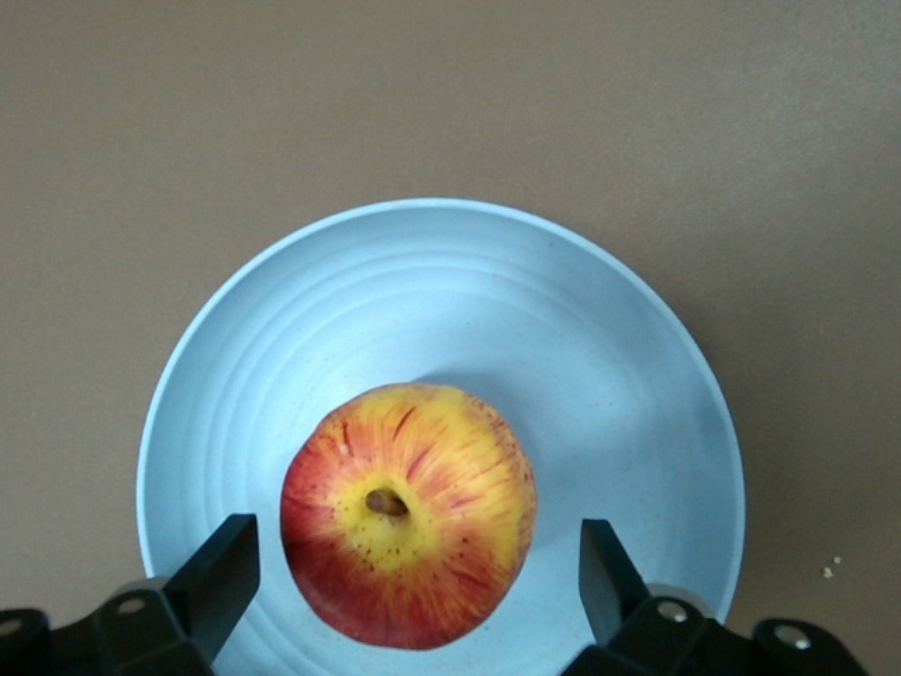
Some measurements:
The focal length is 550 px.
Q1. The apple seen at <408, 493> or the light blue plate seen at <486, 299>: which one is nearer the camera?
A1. The apple

